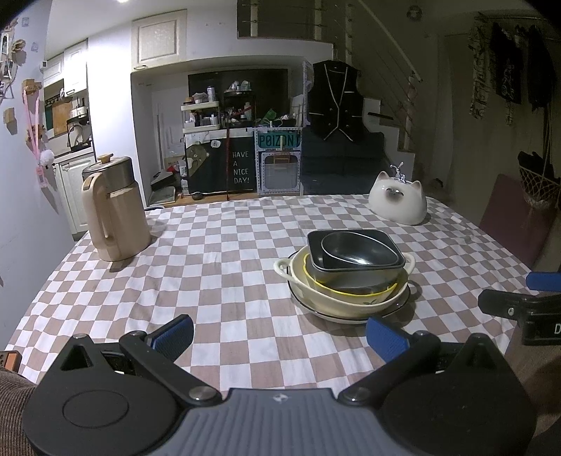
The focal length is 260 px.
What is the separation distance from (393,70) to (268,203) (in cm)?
218.0

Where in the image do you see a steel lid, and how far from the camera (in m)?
(120, 173), 0.455 m

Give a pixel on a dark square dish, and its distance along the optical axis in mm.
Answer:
[319, 261], 352 mm

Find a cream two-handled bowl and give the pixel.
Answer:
[351,303]

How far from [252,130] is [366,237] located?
1948 mm

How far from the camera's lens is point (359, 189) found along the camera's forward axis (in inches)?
78.19

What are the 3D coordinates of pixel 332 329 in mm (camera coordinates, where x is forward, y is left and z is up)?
(360, -75, -104)

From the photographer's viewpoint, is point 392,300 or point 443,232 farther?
point 443,232

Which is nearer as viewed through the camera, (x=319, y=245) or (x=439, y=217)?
(x=319, y=245)

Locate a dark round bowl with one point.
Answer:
[354, 247]

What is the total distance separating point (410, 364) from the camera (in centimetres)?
7.0

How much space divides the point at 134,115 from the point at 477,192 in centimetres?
340.2

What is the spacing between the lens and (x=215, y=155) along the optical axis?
2.10 meters

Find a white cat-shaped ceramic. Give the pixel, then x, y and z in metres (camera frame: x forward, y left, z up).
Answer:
[398,203], at (0.639, -0.315, 0.140)

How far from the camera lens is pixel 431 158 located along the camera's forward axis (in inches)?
103.23

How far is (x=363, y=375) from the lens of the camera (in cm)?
29.0

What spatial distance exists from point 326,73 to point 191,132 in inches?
48.63

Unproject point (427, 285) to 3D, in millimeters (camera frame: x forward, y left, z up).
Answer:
(439, -280, -54)

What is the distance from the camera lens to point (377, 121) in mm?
2021

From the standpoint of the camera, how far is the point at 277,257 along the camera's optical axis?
525 millimetres

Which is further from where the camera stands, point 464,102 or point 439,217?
point 464,102

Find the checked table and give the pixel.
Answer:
(217, 267)

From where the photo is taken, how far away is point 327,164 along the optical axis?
212.7 centimetres
